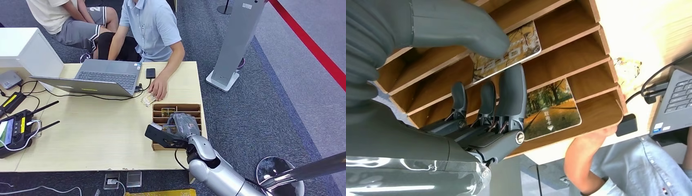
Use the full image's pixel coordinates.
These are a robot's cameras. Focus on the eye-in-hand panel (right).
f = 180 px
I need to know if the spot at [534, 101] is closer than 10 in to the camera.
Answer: Yep
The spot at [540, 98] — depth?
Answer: 13.1 cm
